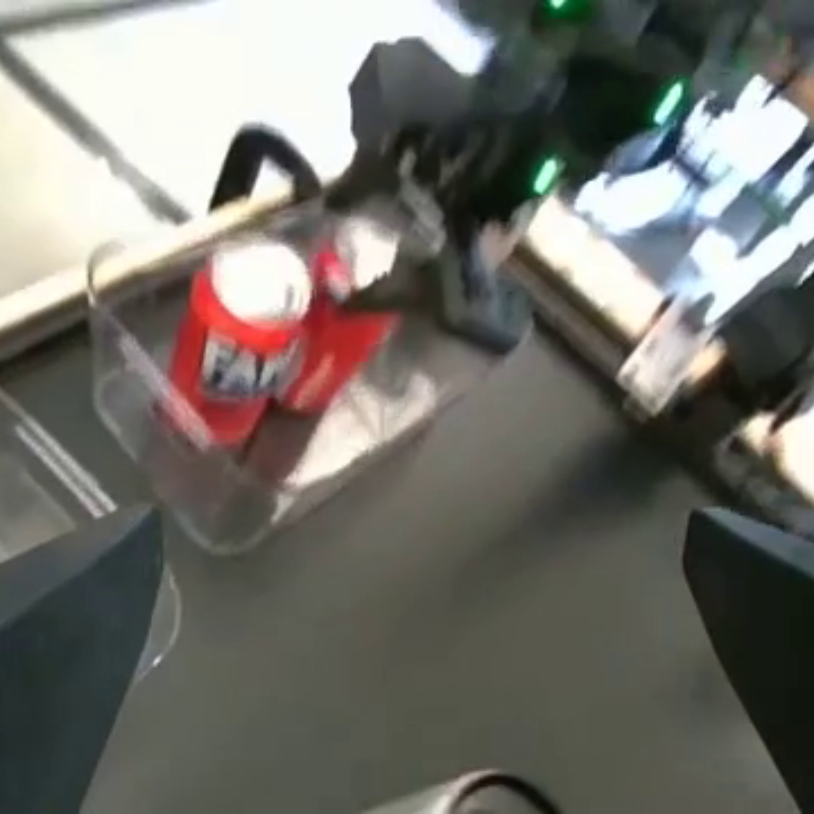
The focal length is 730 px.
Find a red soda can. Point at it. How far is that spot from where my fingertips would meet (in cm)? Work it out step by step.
Where the fingertips would meet: at (425, 541), depth ≈ 11.0 cm
Red soda can: at (243, 326), depth ≈ 37.8 cm
Forward = object depth − fingertip depth = 37.8 − 11.0 = 26.8 cm
Right of the fingertips ≈ -6.9 cm
Down from the fingertips ≈ -6.4 cm
Straight-line distance = √(forward² + right² + down²) = √(26.8² + (-6.9)² + (-6.4)²) = 28.4 cm
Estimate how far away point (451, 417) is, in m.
0.575
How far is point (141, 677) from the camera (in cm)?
37.8
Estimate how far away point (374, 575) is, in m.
0.469
